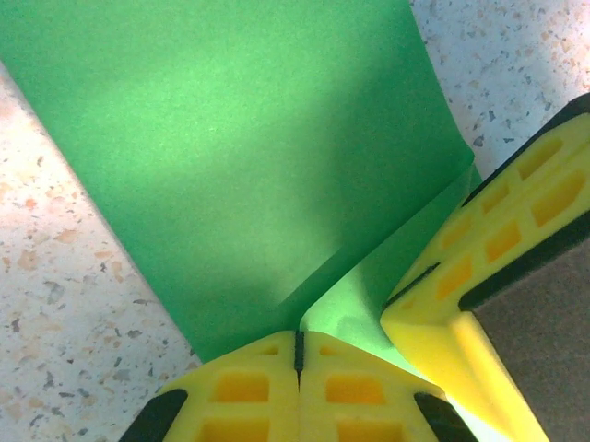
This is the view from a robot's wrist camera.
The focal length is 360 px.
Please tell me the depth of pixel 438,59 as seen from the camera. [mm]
Roughly 107 millimeters.
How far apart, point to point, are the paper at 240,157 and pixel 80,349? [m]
It comes to 0.058 meters.
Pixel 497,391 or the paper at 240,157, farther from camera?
the paper at 240,157
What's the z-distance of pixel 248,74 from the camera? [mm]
Looks like 91 millimeters.
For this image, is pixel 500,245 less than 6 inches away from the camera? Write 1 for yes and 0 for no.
1
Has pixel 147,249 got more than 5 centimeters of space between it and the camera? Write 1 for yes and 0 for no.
1
